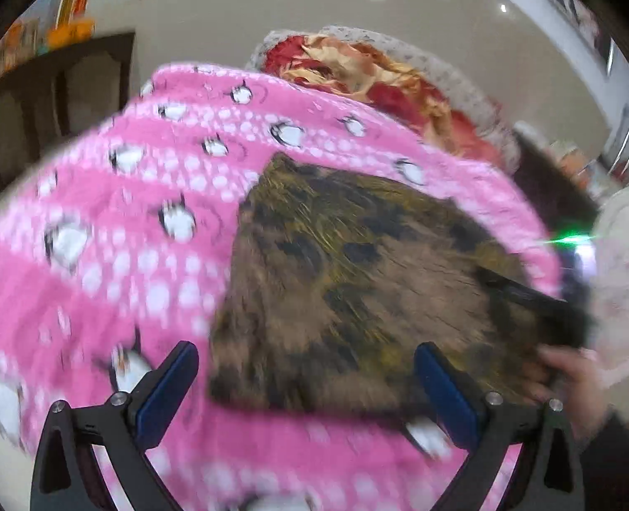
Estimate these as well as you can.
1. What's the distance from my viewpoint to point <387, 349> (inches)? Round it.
I'd say 6in.
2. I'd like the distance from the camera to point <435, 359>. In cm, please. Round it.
Looks like 8cm.
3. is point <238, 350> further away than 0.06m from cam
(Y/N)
Y
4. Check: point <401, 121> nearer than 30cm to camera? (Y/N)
N
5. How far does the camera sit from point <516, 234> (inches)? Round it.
16in from the camera.
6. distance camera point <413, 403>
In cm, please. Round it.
Its depth is about 13cm.
